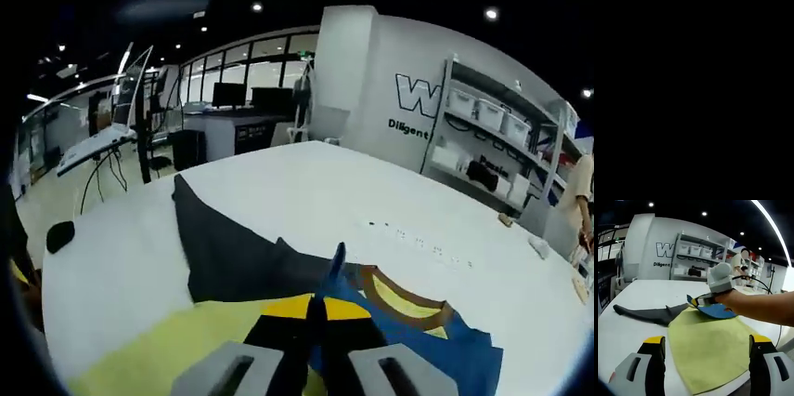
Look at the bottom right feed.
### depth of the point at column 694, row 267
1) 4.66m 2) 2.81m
2)

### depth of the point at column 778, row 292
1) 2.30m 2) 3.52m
1)

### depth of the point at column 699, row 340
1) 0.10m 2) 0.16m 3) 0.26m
3)

